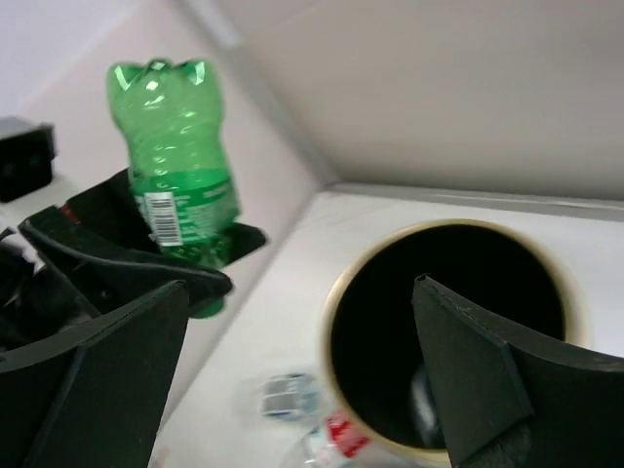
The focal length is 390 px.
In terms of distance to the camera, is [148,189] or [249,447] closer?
[148,189]

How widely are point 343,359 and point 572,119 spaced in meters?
0.46

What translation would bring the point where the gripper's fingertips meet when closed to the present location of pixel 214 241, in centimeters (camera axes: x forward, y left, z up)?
(7.2, 5.1, 1.7)

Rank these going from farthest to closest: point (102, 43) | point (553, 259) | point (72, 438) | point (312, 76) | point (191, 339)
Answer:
point (191, 339) > point (312, 76) > point (102, 43) > point (553, 259) > point (72, 438)

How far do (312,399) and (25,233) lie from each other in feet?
1.60

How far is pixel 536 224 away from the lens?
0.63 metres

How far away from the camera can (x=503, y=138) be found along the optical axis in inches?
24.19

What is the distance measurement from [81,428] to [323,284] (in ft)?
2.35

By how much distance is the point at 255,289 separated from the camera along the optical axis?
2.928 ft

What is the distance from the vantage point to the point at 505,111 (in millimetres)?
574

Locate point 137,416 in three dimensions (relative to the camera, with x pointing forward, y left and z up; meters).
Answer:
(0.106, 0.049, -0.050)

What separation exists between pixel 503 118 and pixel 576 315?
40.8 centimetres

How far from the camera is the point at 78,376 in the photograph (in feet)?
0.26

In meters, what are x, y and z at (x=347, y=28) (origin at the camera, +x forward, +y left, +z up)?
(0.616, -0.054, 0.335)

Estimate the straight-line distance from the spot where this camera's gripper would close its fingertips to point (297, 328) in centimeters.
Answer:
62.9

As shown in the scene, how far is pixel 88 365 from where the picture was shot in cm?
8.4

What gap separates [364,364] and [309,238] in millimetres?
505

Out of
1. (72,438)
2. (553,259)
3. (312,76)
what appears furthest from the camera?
(312,76)

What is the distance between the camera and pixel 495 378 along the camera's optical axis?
0.267ft

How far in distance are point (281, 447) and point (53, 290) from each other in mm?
487

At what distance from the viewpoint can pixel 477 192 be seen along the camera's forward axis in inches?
29.05

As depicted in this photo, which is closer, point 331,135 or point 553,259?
point 553,259

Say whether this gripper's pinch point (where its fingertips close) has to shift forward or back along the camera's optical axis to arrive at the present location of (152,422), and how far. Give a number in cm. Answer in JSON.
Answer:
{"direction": "back", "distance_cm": 3.4}

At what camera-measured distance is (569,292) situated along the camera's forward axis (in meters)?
0.28

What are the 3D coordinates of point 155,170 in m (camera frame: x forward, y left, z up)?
(0.202, 0.083, 0.035)

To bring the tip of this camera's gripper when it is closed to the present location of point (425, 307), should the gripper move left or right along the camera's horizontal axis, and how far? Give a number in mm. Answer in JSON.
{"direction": "right", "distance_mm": 43}

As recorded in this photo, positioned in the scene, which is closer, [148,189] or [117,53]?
[148,189]
